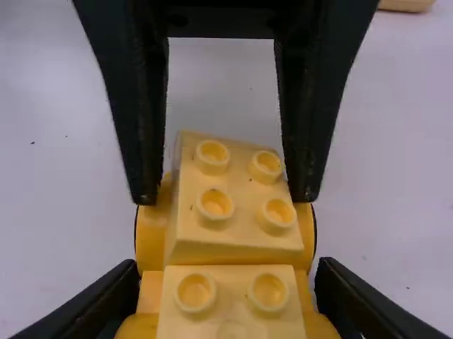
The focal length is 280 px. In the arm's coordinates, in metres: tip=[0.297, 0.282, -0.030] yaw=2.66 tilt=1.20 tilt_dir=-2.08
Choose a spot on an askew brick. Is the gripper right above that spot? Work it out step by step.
Askew brick: at (233, 201)
Where the gripper would land: (229, 274)
Error right in the image ~ -0.001 m
Error up in the image ~ 0.003 m
Image right, in the arm's axes = (cos(yaw), sin(yaw)) = (cos(2.66), sin(2.66)) = (-0.886, 0.463)
Image up, in the arm's axes = (-sin(yaw), cos(yaw)) = (-0.463, -0.886)
Move = error right * image right + error up * image up = -0.001 * (-0.886, 0.463) + 0.003 * (-0.463, -0.886) = (-0.001, -0.003) m
New position = tip + move = (0.297, 0.282) + (-0.001, -0.003) = (0.296, 0.279) m
Length of the move = sqrt((-0.001)**2 + (-0.003)**2) = 0.003 m
Lined up (within 0.02 m)? 0.003 < 0.02, so yes
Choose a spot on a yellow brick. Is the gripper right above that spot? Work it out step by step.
Yellow brick: at (230, 303)
Where the gripper would land: (229, 274)
Error right in the image ~ -0.002 m
Error up in the image ~ -0.018 m
Image right, in the arm's axes = (cos(yaw), sin(yaw)) = (cos(2.66), sin(2.66)) = (-0.886, 0.463)
Image up, in the arm's axes = (-sin(yaw), cos(yaw)) = (-0.463, -0.886)
Move = error right * image right + error up * image up = -0.002 * (-0.886, 0.463) + (-0.018) * (-0.463, -0.886) = (0.010, 0.015) m
New position = tip + move = (0.297, 0.282) + (0.010, 0.015) = (0.307, 0.297) m
Length of the move = sqrt(0.010**2 + 0.015**2) = 0.018 m
Lined up (within 0.02 m)? 0.018 < 0.02, so yes
